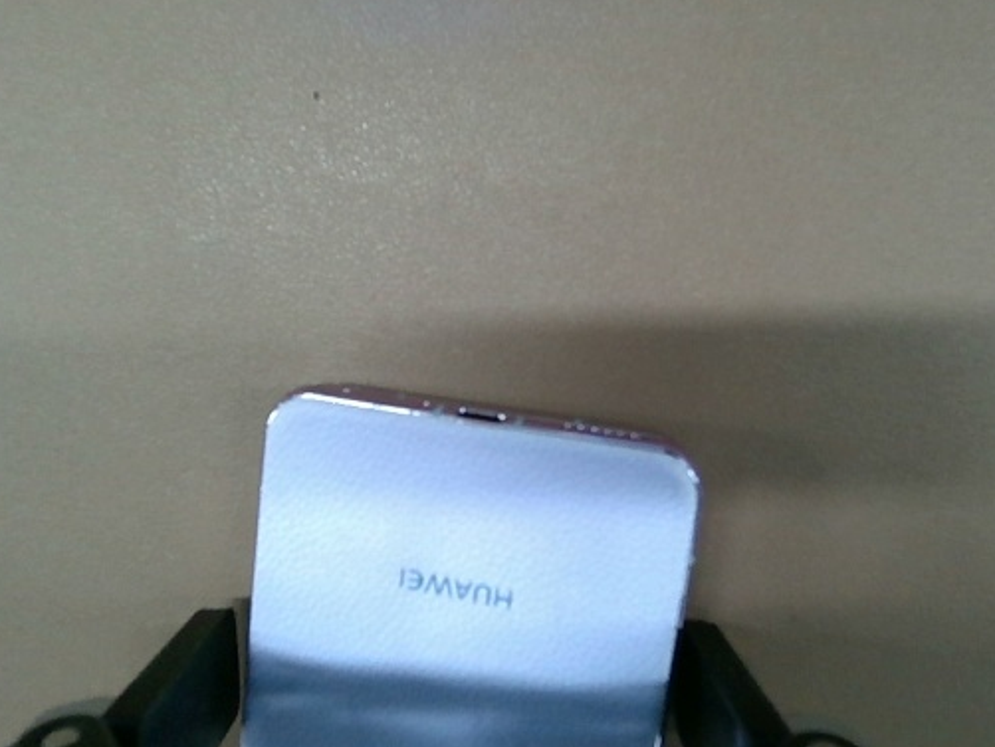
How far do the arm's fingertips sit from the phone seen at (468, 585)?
4.2 cm

